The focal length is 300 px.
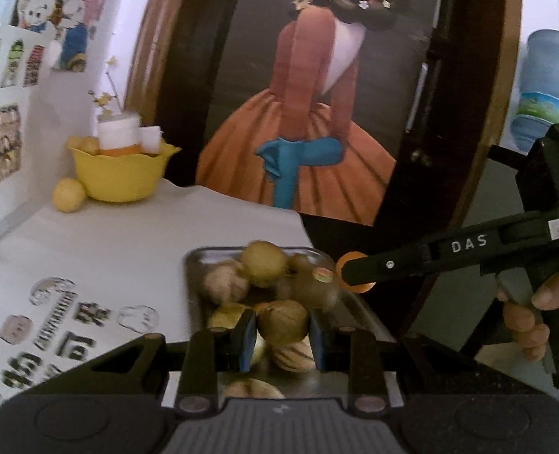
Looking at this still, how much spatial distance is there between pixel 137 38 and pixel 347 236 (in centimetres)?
85.8

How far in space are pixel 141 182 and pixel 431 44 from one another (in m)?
0.943

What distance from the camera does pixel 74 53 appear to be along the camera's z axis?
0.369 meters

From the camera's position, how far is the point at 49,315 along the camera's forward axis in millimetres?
220

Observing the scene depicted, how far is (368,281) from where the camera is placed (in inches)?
7.76

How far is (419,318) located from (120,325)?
34.57 inches

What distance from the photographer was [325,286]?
0.314m

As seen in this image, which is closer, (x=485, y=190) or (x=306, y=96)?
(x=485, y=190)

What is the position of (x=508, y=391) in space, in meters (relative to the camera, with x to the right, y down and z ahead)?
(0.056, 0.039, 0.048)

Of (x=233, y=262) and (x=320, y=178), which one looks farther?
(x=320, y=178)

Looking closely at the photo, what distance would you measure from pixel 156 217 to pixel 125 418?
1.536 ft

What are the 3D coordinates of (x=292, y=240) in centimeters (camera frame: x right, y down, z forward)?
(2.2, 2.4, 52.5)

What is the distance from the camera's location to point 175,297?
310mm

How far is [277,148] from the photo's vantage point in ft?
2.800

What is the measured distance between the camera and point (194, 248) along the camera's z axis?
16.33 inches

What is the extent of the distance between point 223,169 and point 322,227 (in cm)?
36.8

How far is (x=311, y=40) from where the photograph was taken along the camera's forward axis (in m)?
0.730

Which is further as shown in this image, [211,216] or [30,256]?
[211,216]

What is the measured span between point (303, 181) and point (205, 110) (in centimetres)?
36.0

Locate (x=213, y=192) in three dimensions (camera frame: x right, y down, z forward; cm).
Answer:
(-14.6, -7.8, 64.9)

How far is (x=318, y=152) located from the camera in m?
0.870

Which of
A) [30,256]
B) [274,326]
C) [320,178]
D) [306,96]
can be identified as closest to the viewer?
[274,326]

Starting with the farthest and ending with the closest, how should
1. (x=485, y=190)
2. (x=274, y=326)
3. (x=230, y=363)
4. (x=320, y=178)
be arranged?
(x=320, y=178) > (x=485, y=190) > (x=274, y=326) > (x=230, y=363)
